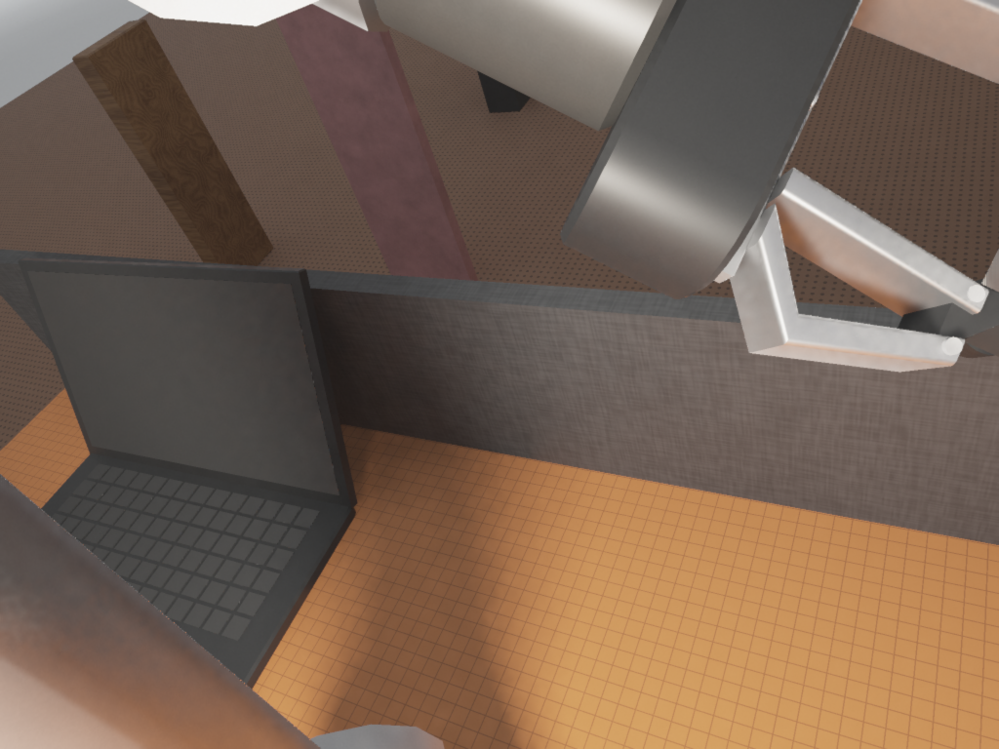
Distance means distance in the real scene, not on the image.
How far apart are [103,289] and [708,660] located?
531 millimetres

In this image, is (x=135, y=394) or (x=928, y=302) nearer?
(x=928, y=302)

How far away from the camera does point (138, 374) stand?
0.653 m

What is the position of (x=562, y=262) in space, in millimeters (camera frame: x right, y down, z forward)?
(167, -297, 2058)

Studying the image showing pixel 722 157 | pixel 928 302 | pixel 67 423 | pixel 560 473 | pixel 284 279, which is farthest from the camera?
pixel 67 423

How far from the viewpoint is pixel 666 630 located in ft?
1.559

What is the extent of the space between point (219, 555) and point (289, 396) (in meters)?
0.140

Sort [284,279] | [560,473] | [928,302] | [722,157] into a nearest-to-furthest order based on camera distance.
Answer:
[722,157]
[928,302]
[284,279]
[560,473]

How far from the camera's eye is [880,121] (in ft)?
7.002

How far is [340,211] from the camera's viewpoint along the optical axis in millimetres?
2603

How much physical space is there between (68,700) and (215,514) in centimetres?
50.9

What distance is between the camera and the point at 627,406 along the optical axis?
1.666 ft

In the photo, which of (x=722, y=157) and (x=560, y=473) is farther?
(x=560, y=473)

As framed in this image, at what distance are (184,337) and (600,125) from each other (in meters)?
0.480

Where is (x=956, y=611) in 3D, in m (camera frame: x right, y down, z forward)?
(0.259, 0.135, 0.438)

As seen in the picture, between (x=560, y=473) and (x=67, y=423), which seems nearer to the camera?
(x=560, y=473)

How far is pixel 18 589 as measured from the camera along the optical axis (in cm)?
14.5

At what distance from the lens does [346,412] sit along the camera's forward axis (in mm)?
671

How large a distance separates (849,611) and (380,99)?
1561 mm

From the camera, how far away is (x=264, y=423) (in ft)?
1.985

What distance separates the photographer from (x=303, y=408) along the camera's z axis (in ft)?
1.894

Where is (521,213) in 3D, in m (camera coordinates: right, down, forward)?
(0.065, -0.478, 2.290)

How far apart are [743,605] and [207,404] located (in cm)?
43.2
